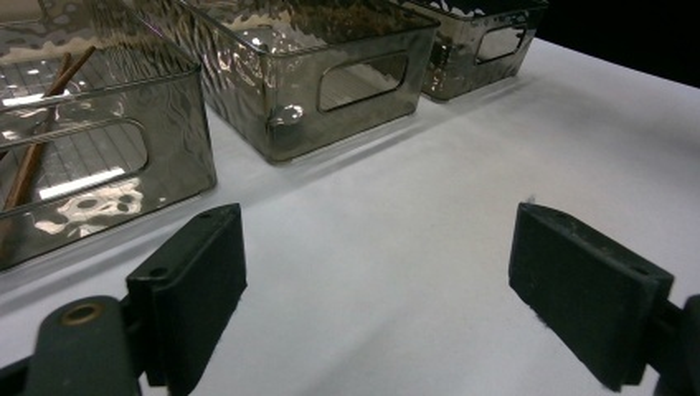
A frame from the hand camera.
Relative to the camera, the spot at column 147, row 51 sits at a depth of 23.5 cm.
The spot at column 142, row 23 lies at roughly 22.1 cm from the camera.
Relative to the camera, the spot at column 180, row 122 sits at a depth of 18.1 cm.
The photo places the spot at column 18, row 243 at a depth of 16.1 cm.
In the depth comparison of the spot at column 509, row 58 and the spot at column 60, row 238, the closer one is the spot at column 60, row 238.
